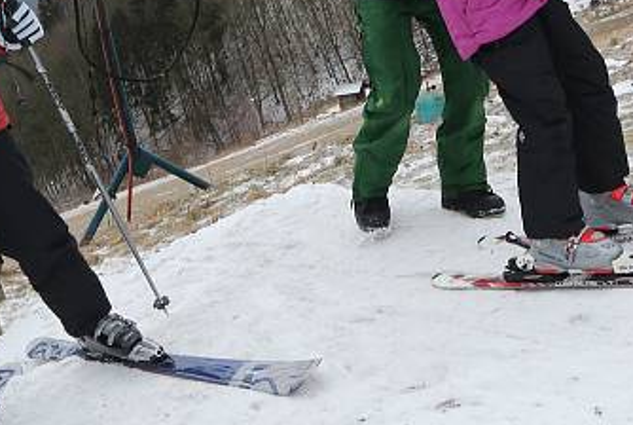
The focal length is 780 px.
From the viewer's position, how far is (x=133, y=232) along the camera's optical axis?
7775 mm

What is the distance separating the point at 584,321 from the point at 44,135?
39340 millimetres

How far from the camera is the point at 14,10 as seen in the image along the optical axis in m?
3.21

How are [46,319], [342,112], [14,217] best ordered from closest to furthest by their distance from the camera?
[14,217] < [46,319] < [342,112]

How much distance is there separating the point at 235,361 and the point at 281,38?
46.3m

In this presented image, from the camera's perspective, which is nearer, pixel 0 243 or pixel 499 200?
pixel 0 243

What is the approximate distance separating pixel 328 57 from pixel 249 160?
2886cm

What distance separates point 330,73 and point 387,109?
1670 inches

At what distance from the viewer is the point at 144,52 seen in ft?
142

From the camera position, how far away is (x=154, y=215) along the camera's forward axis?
952 cm

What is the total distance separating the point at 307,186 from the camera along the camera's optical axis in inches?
210

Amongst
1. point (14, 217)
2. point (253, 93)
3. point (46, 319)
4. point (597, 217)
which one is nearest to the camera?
point (14, 217)

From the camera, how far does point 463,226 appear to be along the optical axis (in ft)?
13.4

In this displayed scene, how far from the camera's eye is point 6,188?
120 inches

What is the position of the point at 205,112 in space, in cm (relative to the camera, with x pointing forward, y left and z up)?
(4673, 680, 607)

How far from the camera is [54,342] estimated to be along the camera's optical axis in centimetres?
372

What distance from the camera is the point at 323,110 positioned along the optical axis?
33.3 m

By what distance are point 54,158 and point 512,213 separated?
40.6 m

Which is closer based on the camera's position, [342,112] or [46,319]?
[46,319]

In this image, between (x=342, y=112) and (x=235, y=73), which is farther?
(x=235, y=73)

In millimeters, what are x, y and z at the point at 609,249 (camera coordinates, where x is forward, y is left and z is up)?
(3107, -1057, -129)

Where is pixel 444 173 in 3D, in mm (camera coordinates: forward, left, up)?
(4325, -660, 214)

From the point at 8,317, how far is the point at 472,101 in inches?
131
